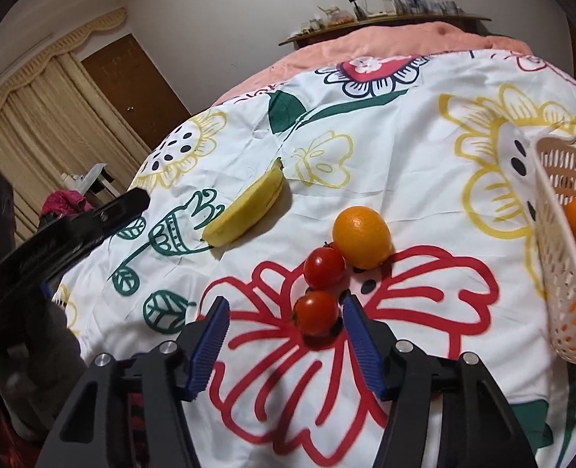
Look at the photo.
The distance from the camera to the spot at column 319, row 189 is 20.7 cm.
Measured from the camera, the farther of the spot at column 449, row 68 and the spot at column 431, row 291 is the spot at column 449, row 68.
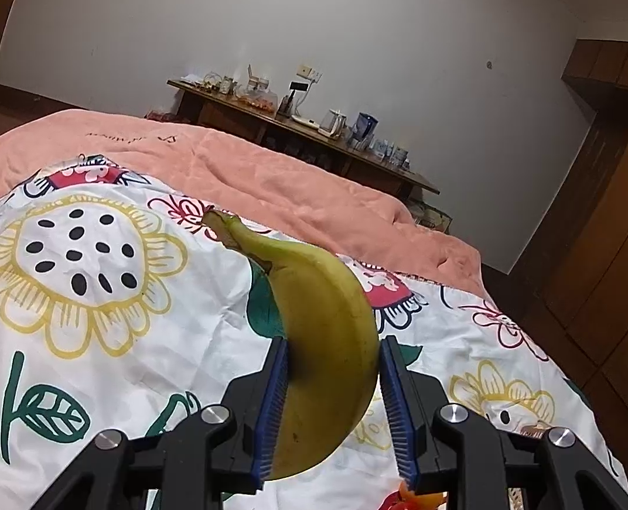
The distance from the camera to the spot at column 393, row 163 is 273.2 cm.
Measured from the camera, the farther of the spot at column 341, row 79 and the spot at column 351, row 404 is the spot at column 341, row 79.
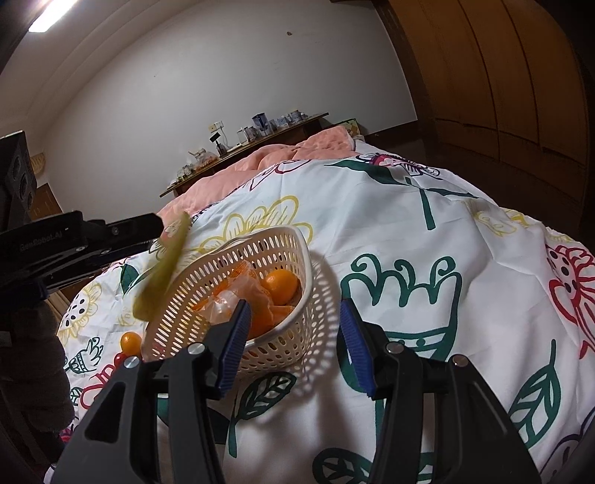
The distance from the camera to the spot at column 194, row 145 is 238.7 cm.
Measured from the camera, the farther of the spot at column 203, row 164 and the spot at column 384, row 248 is the spot at column 203, row 164.
